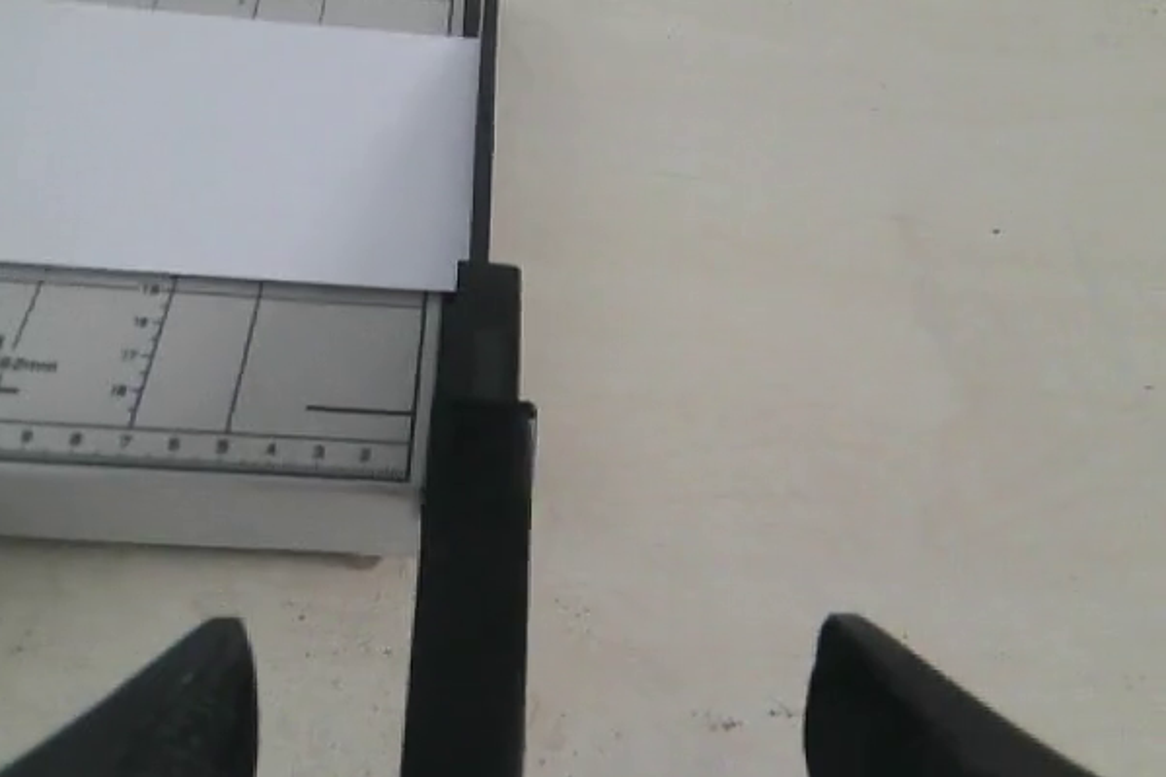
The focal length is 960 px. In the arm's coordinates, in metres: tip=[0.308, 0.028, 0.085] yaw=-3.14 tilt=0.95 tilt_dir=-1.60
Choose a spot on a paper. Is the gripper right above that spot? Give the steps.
Paper: at (96, 137)
Spot straight below the gripper: (524, 733)
Error right in the picture ≈ -0.114 m
Error up in the picture ≈ 0.164 m
Picture right, in the arm's axes = (cos(yaw), sin(yaw)) = (cos(-3.14), sin(-3.14)) = (-1.000, -0.002)
Picture up, in the arm's axes = (-sin(yaw), cos(yaw)) = (0.002, -1.000)
Move = error right × picture right + error up × picture up = -0.114 × (-1.000, -0.002) + 0.164 × (0.002, -1.000) = (0.114, -0.164) m
Goal = tip + move = (0.308, 0.028) + (0.114, -0.164) = (0.422, -0.136) m
Length of the move = √(0.114² + (-0.164)²) = 0.200 m
Lined up (within 0.02 m)? 0.200 ≥ 0.02, so no
